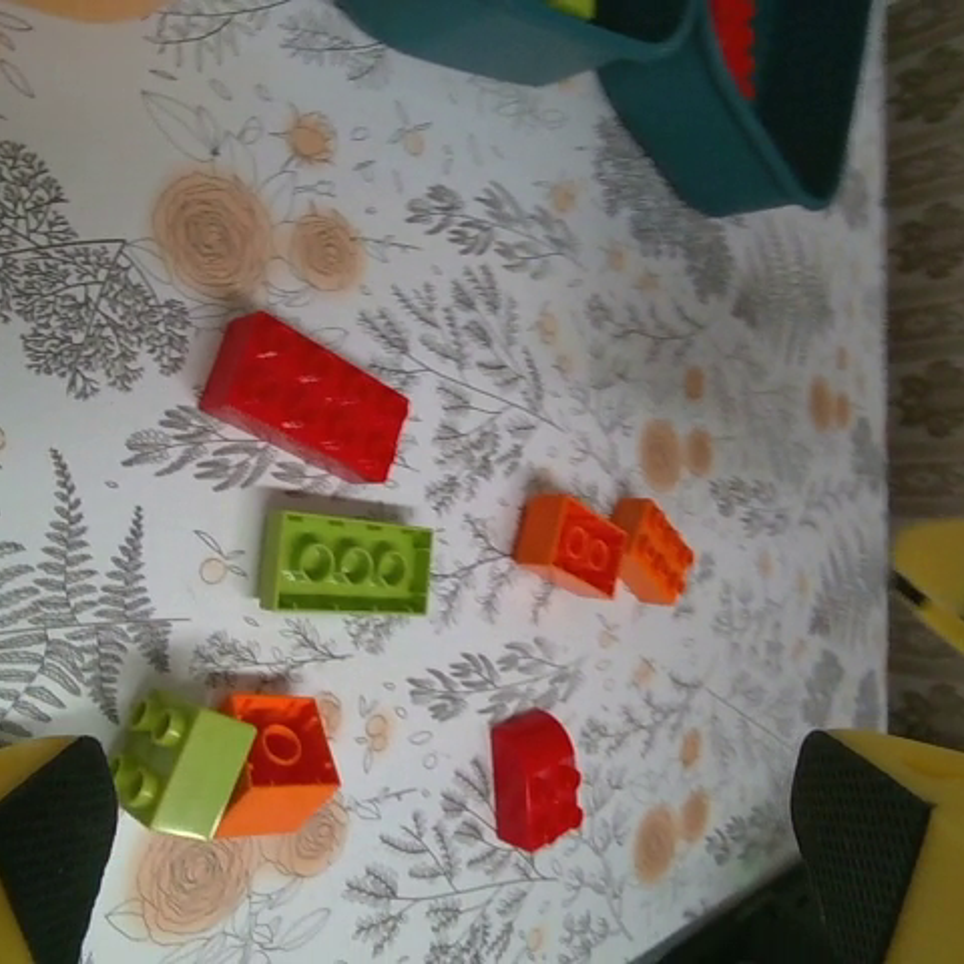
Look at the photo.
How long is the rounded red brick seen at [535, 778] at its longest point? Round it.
2 in
